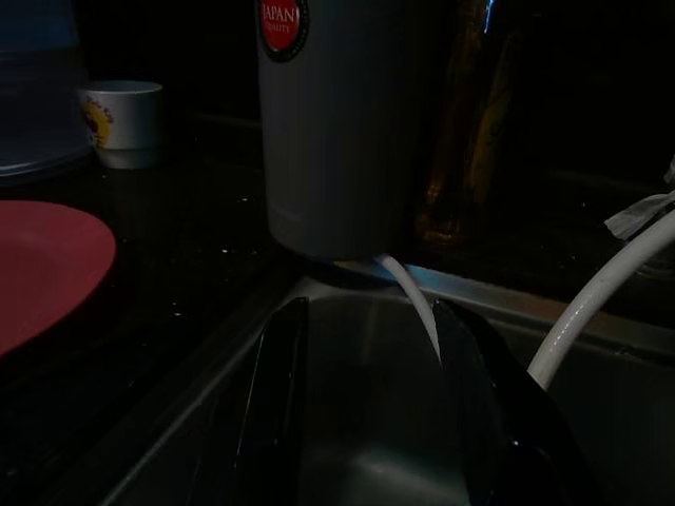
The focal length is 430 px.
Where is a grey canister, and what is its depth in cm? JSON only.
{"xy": [338, 117], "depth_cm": 27.4}
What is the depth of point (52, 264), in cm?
28.9
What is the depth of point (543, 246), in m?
0.35
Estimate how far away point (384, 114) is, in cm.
27.7
